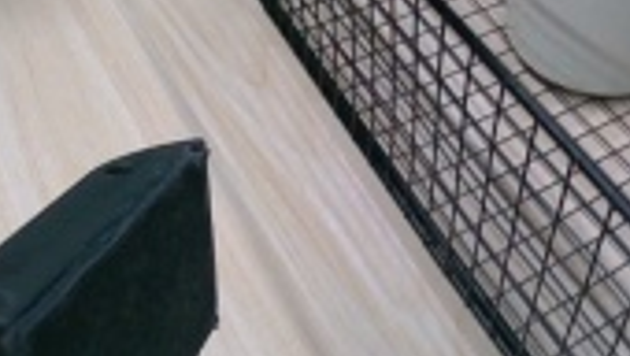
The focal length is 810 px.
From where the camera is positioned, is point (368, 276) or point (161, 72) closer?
point (368, 276)

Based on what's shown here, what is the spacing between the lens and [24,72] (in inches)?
13.32

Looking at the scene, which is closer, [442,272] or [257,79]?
[442,272]

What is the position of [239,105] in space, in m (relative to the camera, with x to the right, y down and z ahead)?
(-0.028, -0.028, 0.318)

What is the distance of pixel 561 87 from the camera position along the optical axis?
11.90 inches

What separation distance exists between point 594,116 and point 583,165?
0.491 ft

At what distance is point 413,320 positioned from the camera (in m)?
0.255

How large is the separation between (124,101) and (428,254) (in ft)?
0.438

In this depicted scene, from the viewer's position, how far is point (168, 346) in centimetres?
9.1

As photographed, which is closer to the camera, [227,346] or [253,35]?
[227,346]

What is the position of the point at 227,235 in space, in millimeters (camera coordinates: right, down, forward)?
(-28, 19, 282)

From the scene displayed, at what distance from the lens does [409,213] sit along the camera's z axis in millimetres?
275

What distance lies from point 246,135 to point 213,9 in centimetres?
7.5

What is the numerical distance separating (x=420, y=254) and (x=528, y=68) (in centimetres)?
9.8

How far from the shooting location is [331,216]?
0.284m

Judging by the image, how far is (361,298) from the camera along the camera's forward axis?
0.861 ft

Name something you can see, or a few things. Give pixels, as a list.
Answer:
- basket [465,157]

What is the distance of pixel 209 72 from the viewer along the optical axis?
1.086 ft
